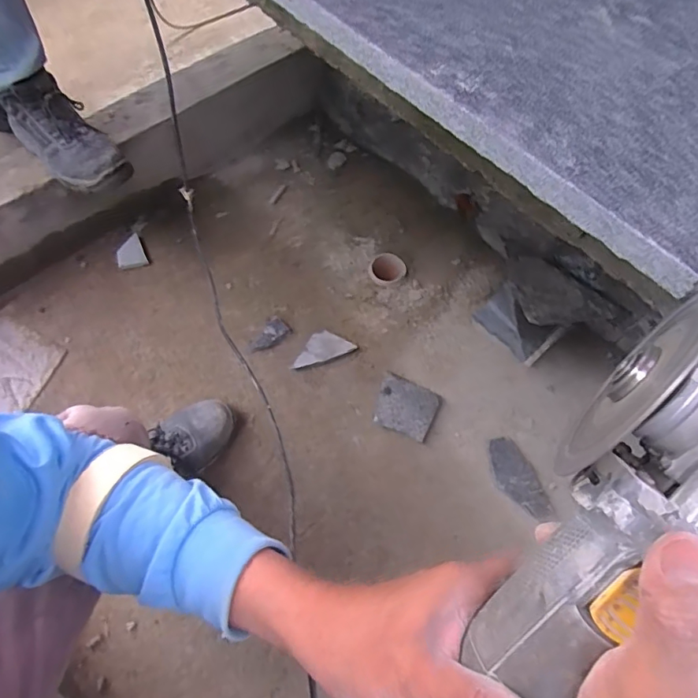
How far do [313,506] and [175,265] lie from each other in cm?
62.5

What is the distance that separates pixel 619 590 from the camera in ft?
0.605

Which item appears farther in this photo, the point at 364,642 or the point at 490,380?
the point at 490,380

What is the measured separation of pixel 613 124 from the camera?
0.251m

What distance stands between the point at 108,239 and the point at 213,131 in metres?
0.355

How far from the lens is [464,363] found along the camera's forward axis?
3.354 feet

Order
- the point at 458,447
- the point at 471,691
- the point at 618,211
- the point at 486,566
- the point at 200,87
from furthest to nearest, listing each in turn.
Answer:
1. the point at 200,87
2. the point at 458,447
3. the point at 486,566
4. the point at 618,211
5. the point at 471,691

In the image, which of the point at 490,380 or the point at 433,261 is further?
the point at 433,261

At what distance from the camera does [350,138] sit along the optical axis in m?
1.211

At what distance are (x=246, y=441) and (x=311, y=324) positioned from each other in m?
0.275

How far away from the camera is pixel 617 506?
0.606 feet

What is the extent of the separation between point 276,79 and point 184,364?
2.176 ft

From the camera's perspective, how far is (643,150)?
0.244 meters

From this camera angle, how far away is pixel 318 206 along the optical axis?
1184mm

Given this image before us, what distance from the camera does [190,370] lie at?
3.277 feet

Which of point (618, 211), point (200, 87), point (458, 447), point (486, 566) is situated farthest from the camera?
point (200, 87)

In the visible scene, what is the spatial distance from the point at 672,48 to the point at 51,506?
46.0 centimetres

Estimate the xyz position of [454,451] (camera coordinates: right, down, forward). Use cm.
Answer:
(20.6, 20.0, 94.2)

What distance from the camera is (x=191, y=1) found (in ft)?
5.047

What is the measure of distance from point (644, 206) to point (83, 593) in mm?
488

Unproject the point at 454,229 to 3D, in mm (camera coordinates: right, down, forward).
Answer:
(248, -281, 1140)

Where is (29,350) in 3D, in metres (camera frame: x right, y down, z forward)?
(-0.664, 0.004, 1.008)

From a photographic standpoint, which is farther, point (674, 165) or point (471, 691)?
point (674, 165)
